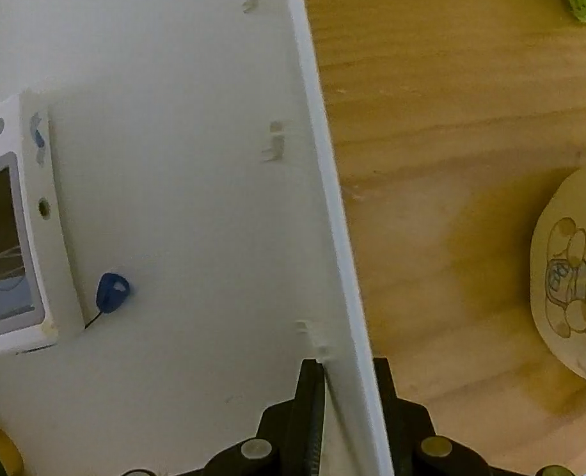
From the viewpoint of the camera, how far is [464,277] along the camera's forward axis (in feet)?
0.643

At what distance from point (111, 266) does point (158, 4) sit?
14.5 centimetres

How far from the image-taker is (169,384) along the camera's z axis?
0.639ft

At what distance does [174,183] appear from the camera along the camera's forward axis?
0.627ft

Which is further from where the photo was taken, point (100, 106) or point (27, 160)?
point (100, 106)

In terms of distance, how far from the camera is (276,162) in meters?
0.192

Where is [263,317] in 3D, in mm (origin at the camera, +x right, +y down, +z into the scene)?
(-15, 39, 194)

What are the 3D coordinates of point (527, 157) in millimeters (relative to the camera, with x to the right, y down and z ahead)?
(131, -48, 194)

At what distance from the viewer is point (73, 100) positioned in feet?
0.618

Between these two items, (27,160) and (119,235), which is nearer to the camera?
(27,160)

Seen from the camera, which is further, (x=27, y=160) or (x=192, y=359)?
(x=192, y=359)

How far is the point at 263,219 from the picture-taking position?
193 millimetres

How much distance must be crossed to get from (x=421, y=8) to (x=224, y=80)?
116mm

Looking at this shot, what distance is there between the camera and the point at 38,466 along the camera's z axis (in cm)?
19.7

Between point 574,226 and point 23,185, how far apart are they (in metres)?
0.255

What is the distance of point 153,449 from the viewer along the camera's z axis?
0.643ft

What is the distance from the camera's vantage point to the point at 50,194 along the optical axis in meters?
0.179

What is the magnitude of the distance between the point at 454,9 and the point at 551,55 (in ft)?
0.226

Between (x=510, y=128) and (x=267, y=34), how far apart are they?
0.465ft

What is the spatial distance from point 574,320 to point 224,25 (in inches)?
8.86

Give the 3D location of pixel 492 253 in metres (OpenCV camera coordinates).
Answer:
(0.107, 0.007, 0.196)
